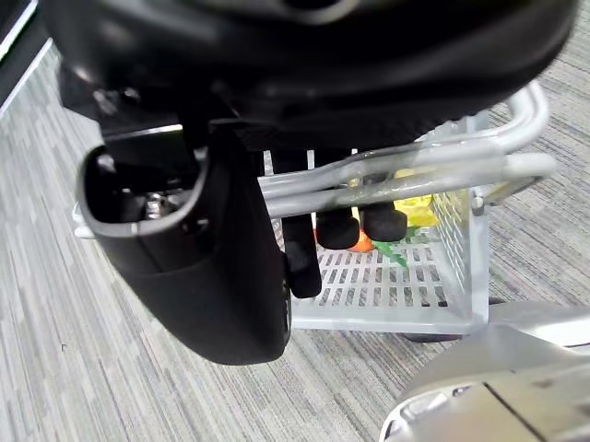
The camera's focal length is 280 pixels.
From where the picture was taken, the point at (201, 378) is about 72.5 cm away.
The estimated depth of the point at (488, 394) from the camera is 11.8 cm.
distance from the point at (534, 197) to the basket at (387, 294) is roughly 43.5 cm
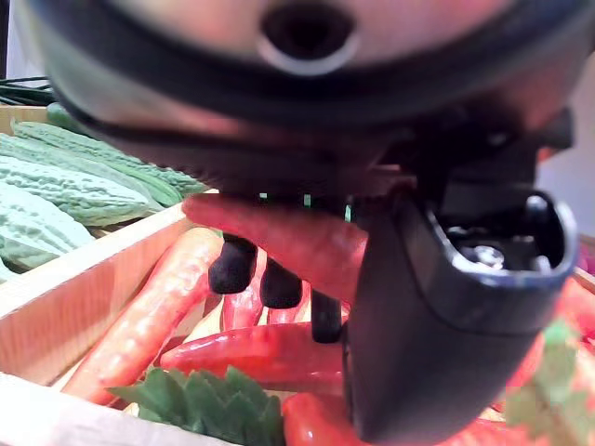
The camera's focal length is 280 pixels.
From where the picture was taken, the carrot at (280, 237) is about 8.4 cm away.
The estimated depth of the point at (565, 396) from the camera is 11.3 cm.
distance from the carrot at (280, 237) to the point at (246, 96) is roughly 4.8 cm
